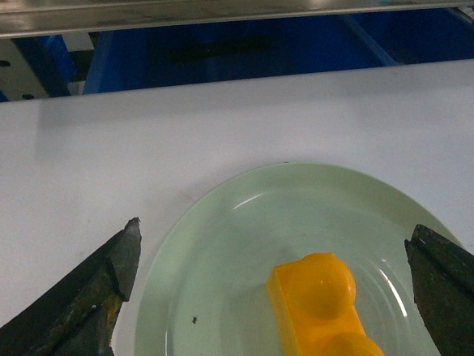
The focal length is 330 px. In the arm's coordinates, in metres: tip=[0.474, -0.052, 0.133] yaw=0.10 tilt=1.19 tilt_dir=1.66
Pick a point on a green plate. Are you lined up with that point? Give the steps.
Green plate: pixel (219, 275)
Going straight down, the gripper lands at: (259, 316)
Offset right in the picture ≈ -0.021 m
Offset up in the picture ≈ 0.021 m
Picture right, in the arm's axes = (cos(yaw), sin(yaw)) = (cos(0.10), sin(0.10)) = (0.995, 0.100)
Picture up, in the arm's axes = (-sin(yaw), cos(yaw)) = (-0.100, 0.995)
Move = offset right * picture right + offset up * picture up = -0.021 * (0.995, 0.100) + 0.021 * (-0.100, 0.995) = (-0.023, 0.019) m
New position = tip + move = (0.474, -0.052) + (-0.023, 0.019) = (0.451, -0.033) m
Length of the move = sqrt((-0.023)^2 + 0.019^2) = 0.030 m
Lined up (within 0.02 m)? 0.030 >= 0.02, so no
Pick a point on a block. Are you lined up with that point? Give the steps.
Block: pixel (322, 302)
Going straight down, the gripper lands at: (259, 316)
Offset right in the picture ≈ 0.022 m
Offset up in the picture ≈ -0.007 m, ignoring height (the point only appears above the landing spot because of the viewpoint)
Picture right, in the arm's axes = (cos(yaw), sin(yaw)) = (cos(0.10), sin(0.10)) = (0.995, 0.100)
Picture up, in the arm's axes = (-sin(yaw), cos(yaw)) = (-0.100, 0.995)
Move = offset right * picture right + offset up * picture up = 0.022 * (0.995, 0.100) + (-0.007) * (-0.100, 0.995) = (0.023, -0.005) m
New position = tip + move = (0.474, -0.052) + (0.023, -0.005) = (0.497, -0.057) m
Length of the move = sqrt(0.023^2 + (-0.005)^2) = 0.024 m
Lined up (within 0.02 m)? 0.024 >= 0.02, so no
